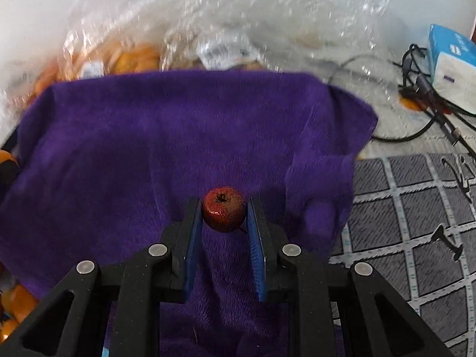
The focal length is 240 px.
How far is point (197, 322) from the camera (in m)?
0.101
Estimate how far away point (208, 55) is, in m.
0.222
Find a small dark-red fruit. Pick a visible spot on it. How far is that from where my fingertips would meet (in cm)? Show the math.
Where the fingertips would meet: at (226, 210), depth ≈ 12.9 cm
Small dark-red fruit: at (224, 209), depth ≈ 10.8 cm
Forward = object depth - fingertip depth = 10.8 - 12.9 = -2.1 cm
Right of the fingertips ≈ -0.1 cm
Down from the fingertips ≈ -0.7 cm
Straight-line distance = √(forward² + right² + down²) = √((-2.1)² + (-0.1)² + (-0.7)²) = 2.2 cm
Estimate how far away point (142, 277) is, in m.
0.060
